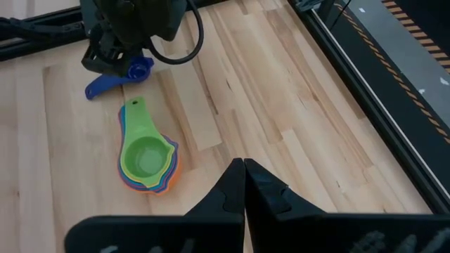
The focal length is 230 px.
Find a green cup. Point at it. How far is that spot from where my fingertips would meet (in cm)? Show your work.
Where the fingertips would meet: pixel (245, 166), depth ~ 10.9 cm
Green cup: pixel (148, 158), depth ~ 31.5 cm
Ahead = object depth - fingertip depth = 31.5 - 10.9 = 20.6 cm
Right of the fingertips ~ -11.2 cm
Down from the fingertips ~ 2.4 cm
Total distance = sqrt(ahead**2 + right**2 + down**2) = sqrt(20.6**2 + (-11.2)**2 + 2.4**2) = 23.6 cm
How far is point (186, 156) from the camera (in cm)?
36.9
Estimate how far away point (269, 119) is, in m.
0.395
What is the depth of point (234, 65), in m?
0.438
